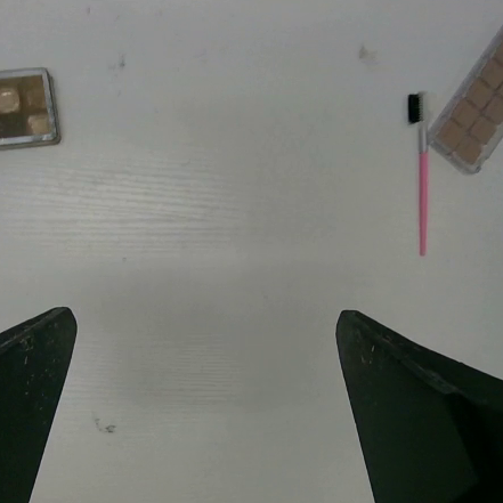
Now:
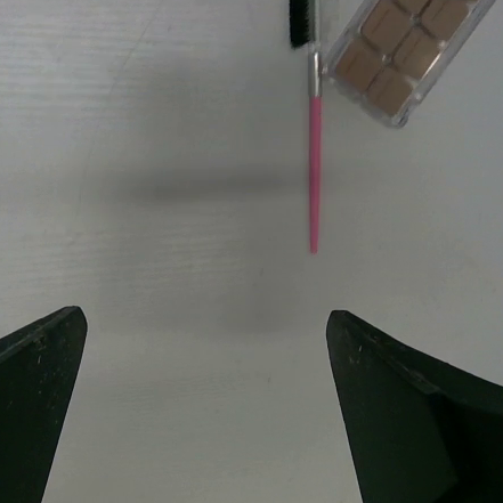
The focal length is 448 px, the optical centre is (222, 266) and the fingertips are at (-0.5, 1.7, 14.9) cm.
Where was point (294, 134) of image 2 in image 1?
[409, 174]
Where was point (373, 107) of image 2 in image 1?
[459, 159]
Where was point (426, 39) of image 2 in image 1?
[488, 123]
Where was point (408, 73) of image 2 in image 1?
[479, 141]
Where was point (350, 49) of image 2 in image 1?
[445, 125]
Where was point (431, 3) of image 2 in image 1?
[492, 102]
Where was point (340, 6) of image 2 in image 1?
[437, 101]
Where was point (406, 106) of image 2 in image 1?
[480, 159]
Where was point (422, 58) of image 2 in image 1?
[486, 133]
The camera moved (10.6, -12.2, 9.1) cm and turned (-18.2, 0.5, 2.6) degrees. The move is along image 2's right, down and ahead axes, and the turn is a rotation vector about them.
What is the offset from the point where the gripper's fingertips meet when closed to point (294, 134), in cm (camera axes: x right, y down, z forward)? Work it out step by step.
Same point in image 1: (409, 174)
Lens distortion: small
Without the rotation = (409, 174) rotated by (18.2, -0.5, -2.6) degrees = (420, 0)
Disparity in y = 0 - 134 = -134 px
Pixels from centre = 0 - 266 = -266 px
Depth = (focal length × move down - pixels from centre × move ahead) / disparity = (448 × (-12.2) - (-266) × 9.1) / (-134) = (-5465.6 - (-2420.6)) / (-134) = -3045 / (-134) = 22.7 cm
Right of the camera = (x - centre x) × depth / focal length = (294 - 222) × 22.7 / 448 = 3.6 cm
Down from the camera = (y - centre y) × depth / focal length = (134 - 266) × 22.7 / 448 = -6.7 cm
Offset = (right, down, depth) - fingertips = (3.6, -6.7, 22.7) - (-0.5, 1.7, 14.9) = (4.1, -8.4, 7.8) cm
Between the fingers? no
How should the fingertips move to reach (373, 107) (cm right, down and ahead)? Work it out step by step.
Same point in image 1: (459, 159)
Lens distortion: small
Without the rotation = (459, 159) rotated by (18.2, -0.5, -2.6) degrees = (479, -22)
Disparity in y = -22 - 107 = -129 px
Pixels from centre = -22 - 266 = -288 px
Depth = (focal length × move down - pixels from centre × move ahead) / disparity = (448 × (-12.2) - (-288) × 9.1) / (-129) = (-5465.6 - (-2620.8)) / (-129) = -2844.8 / (-129) = 22.1 cm
Right of the camera = (x - centre x) × depth / focal length = (373 - 222) × 22.1 / 448 = 7.4 cm
Down from the camera = (y - centre y) × depth / focal length = (107 - 266) × 22.1 / 448 = -7.8 cm
Offset = (right, down, depth) - fingertips = (7.4, -7.8, 22.1) - (-0.5, 1.7, 14.9) = (7.9, -9.5, 7.2) cm
Between the fingers? no
